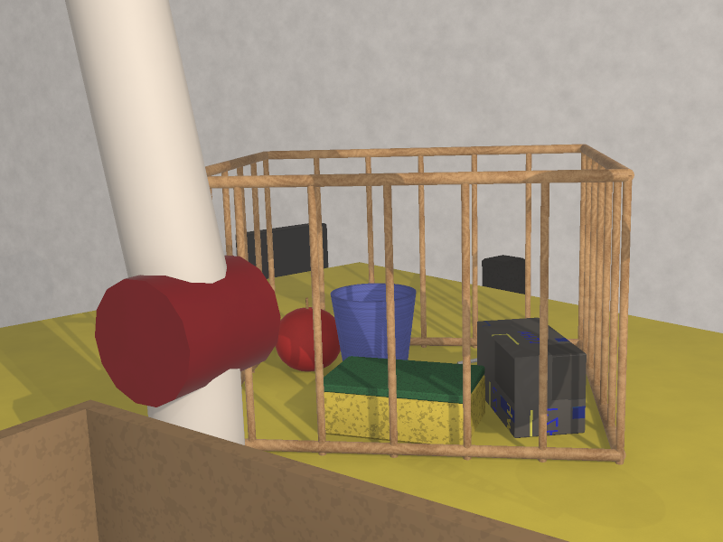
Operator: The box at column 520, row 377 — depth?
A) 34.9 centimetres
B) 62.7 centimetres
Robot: B
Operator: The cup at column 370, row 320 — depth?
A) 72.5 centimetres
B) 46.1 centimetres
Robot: A
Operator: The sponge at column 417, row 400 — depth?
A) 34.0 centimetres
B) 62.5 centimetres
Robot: B
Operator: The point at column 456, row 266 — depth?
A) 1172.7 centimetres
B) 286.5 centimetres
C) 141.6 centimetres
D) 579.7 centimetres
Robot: B
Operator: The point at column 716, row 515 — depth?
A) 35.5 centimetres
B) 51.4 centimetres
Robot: B
